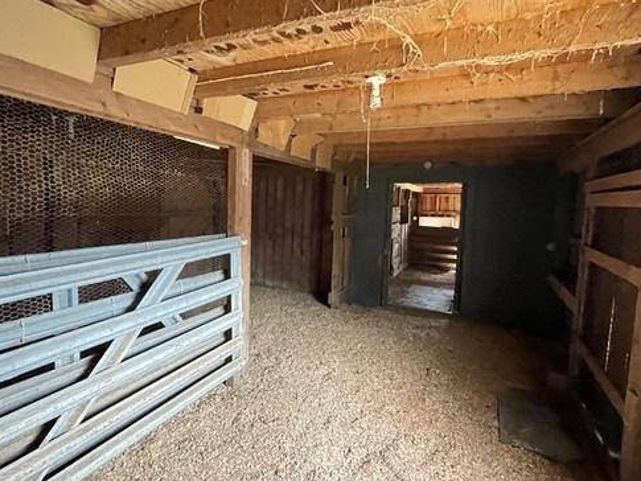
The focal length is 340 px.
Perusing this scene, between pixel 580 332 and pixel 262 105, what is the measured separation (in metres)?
2.67

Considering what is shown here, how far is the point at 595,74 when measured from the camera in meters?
1.40

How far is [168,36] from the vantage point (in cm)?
113

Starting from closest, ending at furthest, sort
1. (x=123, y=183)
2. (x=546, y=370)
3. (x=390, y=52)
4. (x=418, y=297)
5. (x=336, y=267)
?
1. (x=390, y=52)
2. (x=123, y=183)
3. (x=546, y=370)
4. (x=336, y=267)
5. (x=418, y=297)

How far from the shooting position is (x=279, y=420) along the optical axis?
6.53 ft

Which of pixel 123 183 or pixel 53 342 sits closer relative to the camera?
pixel 53 342

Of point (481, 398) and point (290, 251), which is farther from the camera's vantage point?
point (290, 251)

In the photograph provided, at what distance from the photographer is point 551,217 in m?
3.56

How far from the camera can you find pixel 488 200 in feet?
12.4

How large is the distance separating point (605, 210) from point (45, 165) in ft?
9.88

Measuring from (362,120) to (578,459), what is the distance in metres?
2.23

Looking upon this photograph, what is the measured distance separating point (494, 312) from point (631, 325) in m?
2.16

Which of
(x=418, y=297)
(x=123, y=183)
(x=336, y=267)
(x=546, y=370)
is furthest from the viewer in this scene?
(x=418, y=297)

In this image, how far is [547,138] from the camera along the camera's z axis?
2757 mm

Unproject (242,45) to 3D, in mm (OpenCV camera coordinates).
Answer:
(-312, -786, 1350)

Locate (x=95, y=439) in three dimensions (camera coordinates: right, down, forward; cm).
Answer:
(-99, 88, 154)

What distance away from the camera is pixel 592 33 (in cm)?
101

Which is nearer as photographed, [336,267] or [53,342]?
[53,342]

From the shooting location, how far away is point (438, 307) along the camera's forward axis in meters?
4.46

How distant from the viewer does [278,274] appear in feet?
16.1

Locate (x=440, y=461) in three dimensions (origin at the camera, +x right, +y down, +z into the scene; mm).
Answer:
(591, 1081, 1691)

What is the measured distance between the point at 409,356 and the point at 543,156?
2441mm

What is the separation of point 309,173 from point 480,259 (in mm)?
2350
